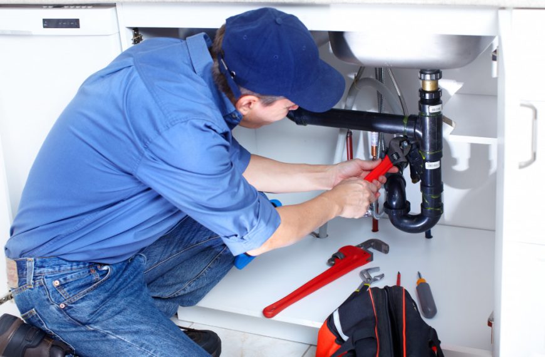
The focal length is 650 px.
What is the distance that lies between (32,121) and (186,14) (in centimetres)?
54

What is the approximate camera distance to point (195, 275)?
157cm

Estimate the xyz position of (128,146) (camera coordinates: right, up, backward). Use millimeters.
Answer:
(-249, 56, -1122)

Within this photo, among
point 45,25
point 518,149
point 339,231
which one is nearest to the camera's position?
point 518,149

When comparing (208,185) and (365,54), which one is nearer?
(208,185)

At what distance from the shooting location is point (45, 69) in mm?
1562

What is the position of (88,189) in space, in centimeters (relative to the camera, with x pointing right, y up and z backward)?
(-34, -2, -118)

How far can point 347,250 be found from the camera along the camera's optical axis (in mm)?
1745

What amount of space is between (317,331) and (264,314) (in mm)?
166

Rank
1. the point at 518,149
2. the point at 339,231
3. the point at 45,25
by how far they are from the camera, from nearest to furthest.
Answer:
the point at 518,149, the point at 45,25, the point at 339,231

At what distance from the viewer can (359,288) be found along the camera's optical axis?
1.45 metres

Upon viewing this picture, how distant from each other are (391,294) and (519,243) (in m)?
0.37

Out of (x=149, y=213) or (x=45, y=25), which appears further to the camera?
(x=45, y=25)

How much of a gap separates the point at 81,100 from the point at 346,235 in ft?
3.15

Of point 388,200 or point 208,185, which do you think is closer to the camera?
point 208,185

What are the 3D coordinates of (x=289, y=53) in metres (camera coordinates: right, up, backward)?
(0.03, 0.21, -1.07)

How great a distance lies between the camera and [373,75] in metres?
1.79

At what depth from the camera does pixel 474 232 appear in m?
1.86

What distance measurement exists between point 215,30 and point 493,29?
0.73 meters

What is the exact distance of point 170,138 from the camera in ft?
3.48

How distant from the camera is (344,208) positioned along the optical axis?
1356mm

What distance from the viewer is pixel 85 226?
1226 millimetres

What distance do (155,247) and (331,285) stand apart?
46 centimetres
